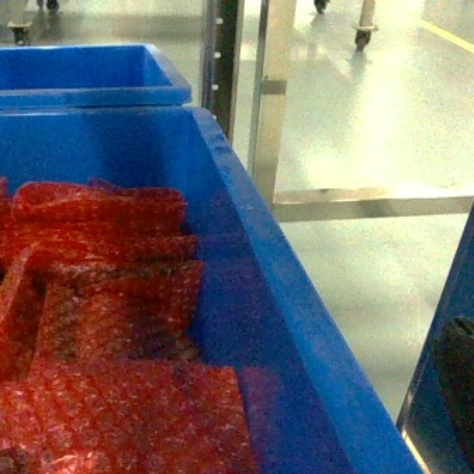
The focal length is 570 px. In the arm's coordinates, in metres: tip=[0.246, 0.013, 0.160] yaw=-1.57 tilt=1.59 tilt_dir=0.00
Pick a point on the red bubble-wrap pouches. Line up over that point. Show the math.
Red bubble-wrap pouches: at (89, 324)
Where the gripper would land: below the picture
Gap right in the picture ≈ -0.053 m
Gap up in the picture ≈ 0.205 m
Picture right, in the arm's axes = (cos(yaw), sin(yaw)) = (cos(-1.57), sin(-1.57)) = (0.001, -1.000)
Picture up, in the arm's axes = (-sin(yaw), cos(yaw)) = (1.000, 0.001)
Move = gap right × picture right + gap up × picture up = -0.053 × (0.001, -1.000) + 0.205 × (1.000, 0.001) = (0.205, 0.053) m
New position = tip + move = (0.246, 0.013) + (0.205, 0.053) = (0.451, 0.066) m
Length of the move = √(0.205² + 0.053²) = 0.212 m
Lined up already (within 0.02 m)? 0.212 ≥ 0.02, so no
